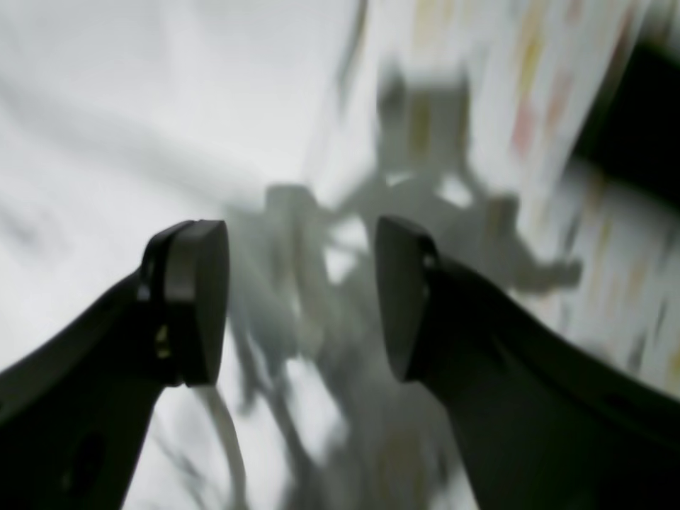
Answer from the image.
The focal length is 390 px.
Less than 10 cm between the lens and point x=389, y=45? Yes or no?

no

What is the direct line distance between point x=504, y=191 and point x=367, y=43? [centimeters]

9.8 cm

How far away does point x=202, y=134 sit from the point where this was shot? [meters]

0.191 m

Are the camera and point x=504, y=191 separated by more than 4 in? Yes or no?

yes

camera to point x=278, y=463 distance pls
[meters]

0.216 m

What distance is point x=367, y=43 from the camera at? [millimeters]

186 mm

